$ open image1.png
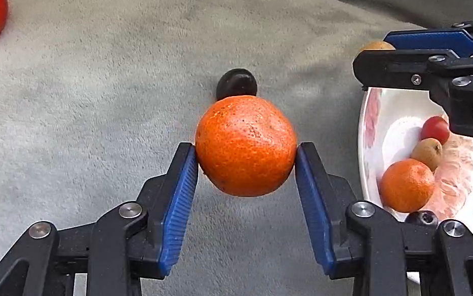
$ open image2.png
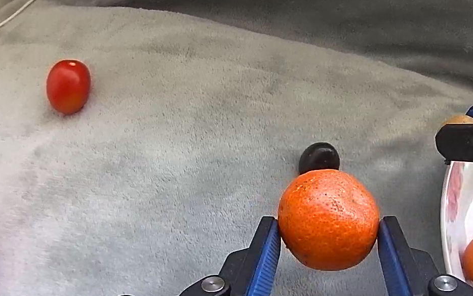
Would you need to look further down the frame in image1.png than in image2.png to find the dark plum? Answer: No.
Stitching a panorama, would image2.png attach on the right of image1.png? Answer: No.
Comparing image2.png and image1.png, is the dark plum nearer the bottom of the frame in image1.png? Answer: No.
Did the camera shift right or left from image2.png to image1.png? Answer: Right.
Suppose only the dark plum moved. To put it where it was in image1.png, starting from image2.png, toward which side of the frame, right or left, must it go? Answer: Left.
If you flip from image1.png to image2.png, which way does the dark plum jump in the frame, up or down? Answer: Down.
